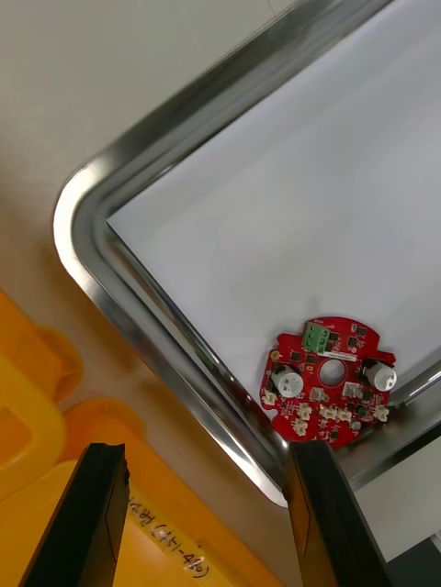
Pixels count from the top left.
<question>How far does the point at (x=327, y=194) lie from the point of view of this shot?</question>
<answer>about 21.1 centimetres</answer>
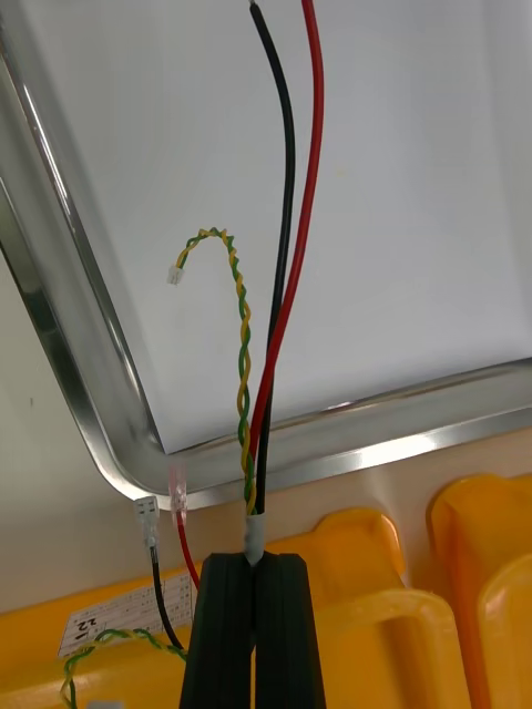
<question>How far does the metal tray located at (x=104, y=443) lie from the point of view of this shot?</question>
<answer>about 20.0 centimetres</answer>
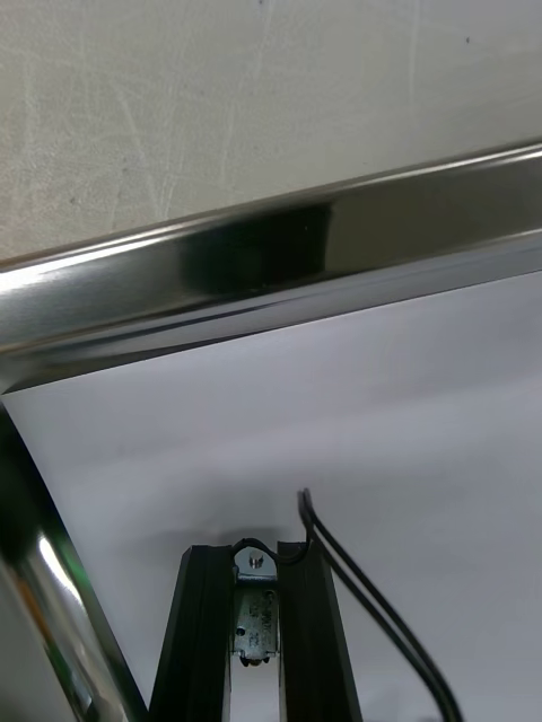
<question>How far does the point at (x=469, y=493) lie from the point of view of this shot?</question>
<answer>about 10.5 centimetres</answer>
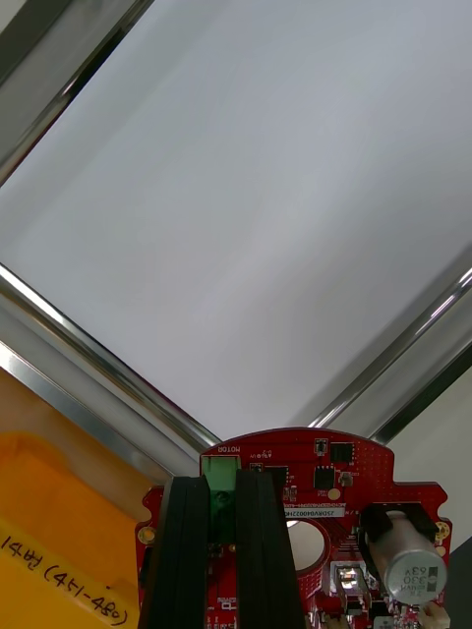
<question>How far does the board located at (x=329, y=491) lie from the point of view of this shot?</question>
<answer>about 11.4 centimetres</answer>
